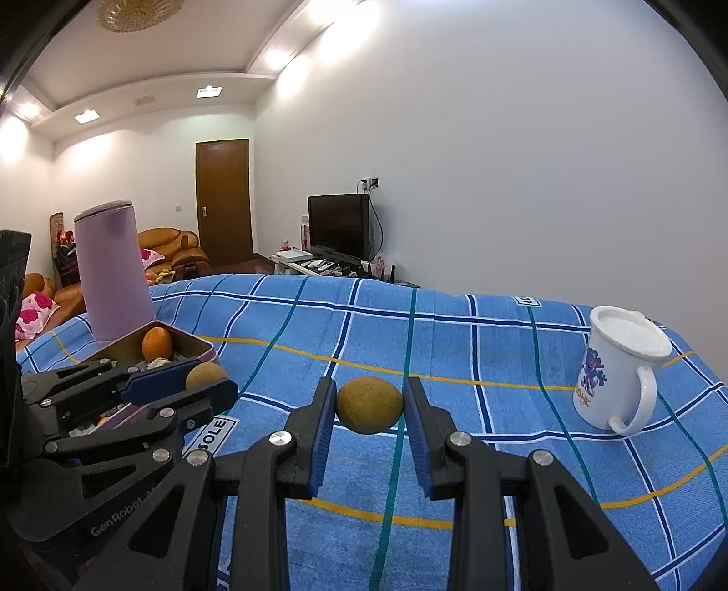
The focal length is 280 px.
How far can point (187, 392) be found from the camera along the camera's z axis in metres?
0.112

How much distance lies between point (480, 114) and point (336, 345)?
4.462ft

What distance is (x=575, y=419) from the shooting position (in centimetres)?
20.2

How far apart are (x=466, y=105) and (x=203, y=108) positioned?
415.4 centimetres

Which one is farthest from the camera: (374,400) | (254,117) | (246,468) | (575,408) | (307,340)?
(254,117)

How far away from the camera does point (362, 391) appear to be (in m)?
0.113

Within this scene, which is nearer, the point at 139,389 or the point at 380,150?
the point at 139,389

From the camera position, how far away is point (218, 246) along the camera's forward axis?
383.2 centimetres

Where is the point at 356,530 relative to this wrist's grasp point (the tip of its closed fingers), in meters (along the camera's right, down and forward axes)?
(-0.008, 0.097, 0.004)

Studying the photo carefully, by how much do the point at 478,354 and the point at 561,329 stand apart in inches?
4.57

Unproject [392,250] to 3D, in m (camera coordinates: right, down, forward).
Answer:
(0.161, -0.404, 1.765)

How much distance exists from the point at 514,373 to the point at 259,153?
430.6cm

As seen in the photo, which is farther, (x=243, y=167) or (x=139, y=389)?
(x=243, y=167)

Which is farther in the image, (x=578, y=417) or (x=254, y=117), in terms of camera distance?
(x=254, y=117)

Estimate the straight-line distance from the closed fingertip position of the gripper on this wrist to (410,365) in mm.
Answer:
173

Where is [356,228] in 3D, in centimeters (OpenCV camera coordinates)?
(-7.2, -56.0, 179.3)

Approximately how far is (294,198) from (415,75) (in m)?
1.863

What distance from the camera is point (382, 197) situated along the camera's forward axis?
1.719 meters

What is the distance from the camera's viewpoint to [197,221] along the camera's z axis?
350.0 centimetres

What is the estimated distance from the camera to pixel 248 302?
0.377 metres

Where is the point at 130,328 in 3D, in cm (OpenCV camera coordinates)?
(-38.7, 2.5, 33.4)

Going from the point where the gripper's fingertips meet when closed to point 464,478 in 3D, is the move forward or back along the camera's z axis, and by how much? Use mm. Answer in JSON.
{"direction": "back", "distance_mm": 66}

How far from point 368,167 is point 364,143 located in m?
0.193

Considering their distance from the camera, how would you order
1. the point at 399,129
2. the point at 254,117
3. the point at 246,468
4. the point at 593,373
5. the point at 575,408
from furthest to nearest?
the point at 254,117 → the point at 399,129 → the point at 575,408 → the point at 593,373 → the point at 246,468

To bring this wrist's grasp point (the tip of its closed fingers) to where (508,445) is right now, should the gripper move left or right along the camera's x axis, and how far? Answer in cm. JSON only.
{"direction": "right", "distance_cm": 11.1}

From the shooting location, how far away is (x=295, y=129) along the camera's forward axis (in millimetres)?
2444

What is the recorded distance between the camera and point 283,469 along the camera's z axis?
0.227ft
